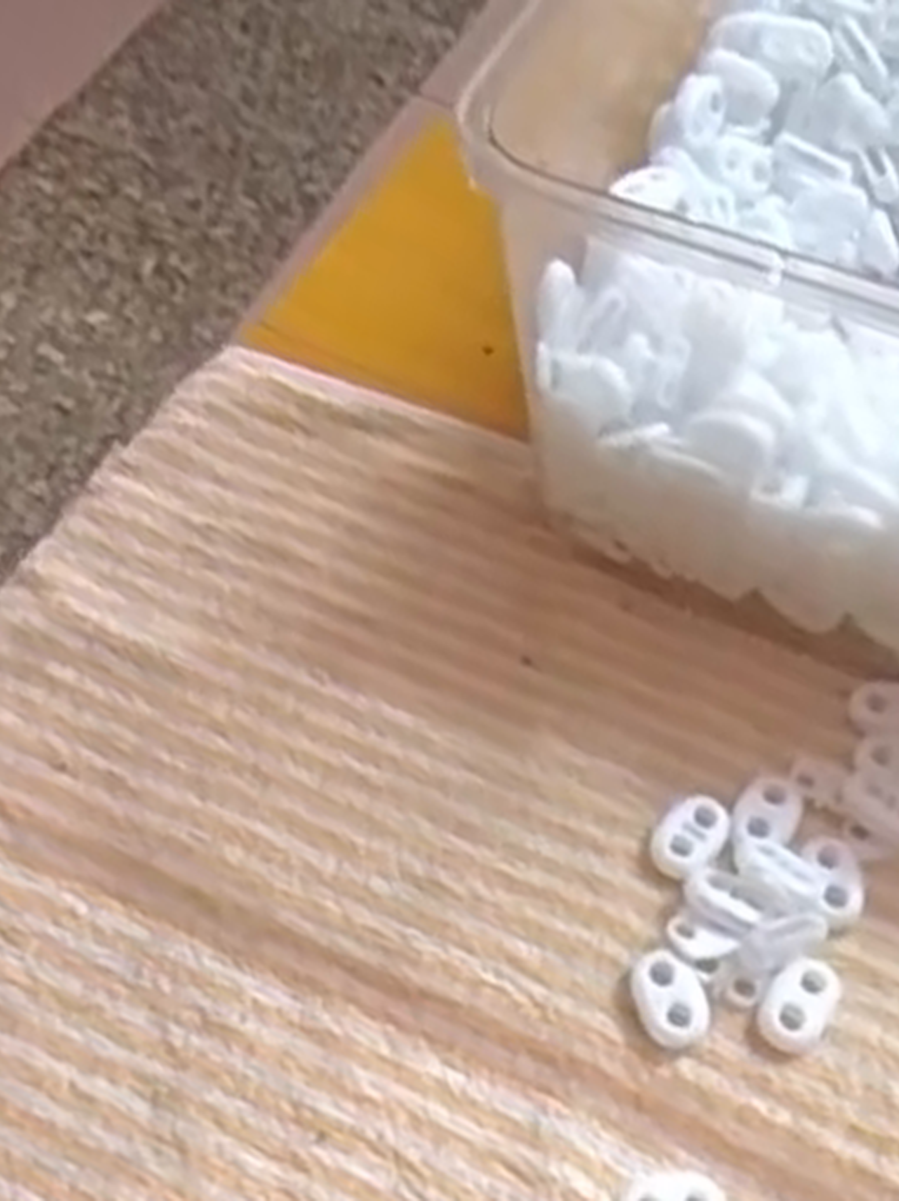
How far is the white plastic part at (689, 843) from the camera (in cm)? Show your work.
Endpoints: (655, 868), (721, 803)
True size ≈ 2.2 cm
Size in the image = sqrt((721 - 655)^2 + (868 - 803)^2) = 93 px
Focal length ≈ 1620 px
Depth = focal length * true size / size in the image = 1620 * 2.2 / 93 = 38.3 cm
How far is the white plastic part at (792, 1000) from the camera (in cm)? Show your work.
Endpoints: (822, 961), (774, 1049)
True size ≈ 2.3 cm
Size in the image = sqrt((822 - 774)^2 + (1049 - 961)^2) = 100 px
Depth = focal length * true size / size in the image = 1620 * 2.3 / 100 = 37.3 cm
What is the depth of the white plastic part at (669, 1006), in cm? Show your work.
Endpoints: (669, 950), (669, 1050)
True size ≈ 2.2 cm
Size in the image = 1050 - 950 = 100 px
Depth = focal length * true size / size in the image = 1620 * 2.2 / 100 = 35.6 cm
